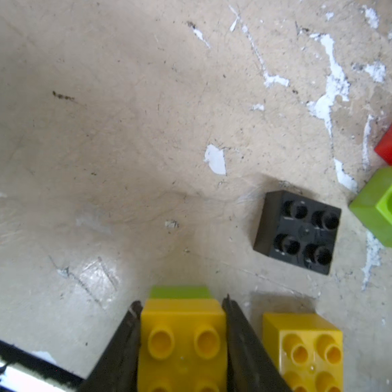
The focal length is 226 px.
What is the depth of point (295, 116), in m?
0.136
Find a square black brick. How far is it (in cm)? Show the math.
Position in the image: (298, 231)
Opposite edges: (287, 263), (308, 198)
Apparent size = √((308 − 287)² + (263 − 198)²) = 68 px
Real size ≈ 3.1 cm
Distance from the camera = focal length × real size / apparent size = 226 × 3.1 / 68 = 10.3 cm
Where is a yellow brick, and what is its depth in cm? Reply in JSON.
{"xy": [182, 341], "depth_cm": 7.8}
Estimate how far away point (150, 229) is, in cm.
12.4
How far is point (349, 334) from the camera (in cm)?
12.6
